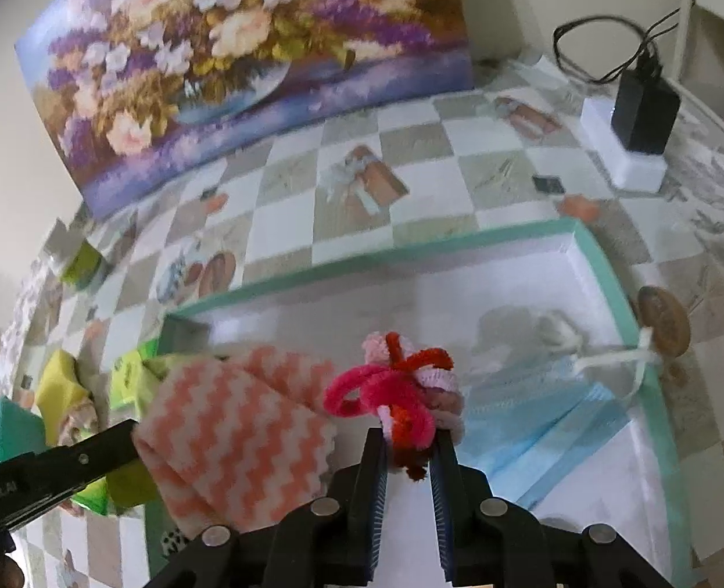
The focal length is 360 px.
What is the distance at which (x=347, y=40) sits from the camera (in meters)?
0.330

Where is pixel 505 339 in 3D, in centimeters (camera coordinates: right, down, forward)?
(8.1, 2.5, 18.9)

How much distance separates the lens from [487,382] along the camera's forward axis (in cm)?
16.9

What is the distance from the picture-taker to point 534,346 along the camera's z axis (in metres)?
0.182

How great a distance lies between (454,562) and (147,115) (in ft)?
1.768

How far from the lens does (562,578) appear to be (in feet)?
0.170

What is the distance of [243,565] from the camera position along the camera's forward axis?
6.0 centimetres

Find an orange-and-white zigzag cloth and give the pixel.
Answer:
(235, 447)

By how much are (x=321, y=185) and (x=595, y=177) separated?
24.1 centimetres

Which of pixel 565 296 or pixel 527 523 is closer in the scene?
pixel 527 523

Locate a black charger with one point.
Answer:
[644, 104]

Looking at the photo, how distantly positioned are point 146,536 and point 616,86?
662mm

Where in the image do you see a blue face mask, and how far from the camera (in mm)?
(531,417), 142 mm

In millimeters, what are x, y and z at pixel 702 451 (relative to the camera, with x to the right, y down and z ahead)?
(196, 83, 119)

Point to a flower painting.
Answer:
(246, 52)

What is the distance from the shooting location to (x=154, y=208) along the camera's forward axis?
414 mm

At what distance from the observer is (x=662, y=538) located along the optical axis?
96 mm

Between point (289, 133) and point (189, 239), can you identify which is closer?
point (189, 239)

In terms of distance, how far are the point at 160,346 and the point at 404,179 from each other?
23.0cm

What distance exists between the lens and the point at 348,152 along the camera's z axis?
33.1cm
